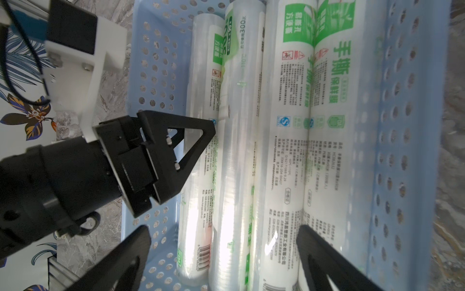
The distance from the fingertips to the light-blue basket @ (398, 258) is 9.9 centimeters.
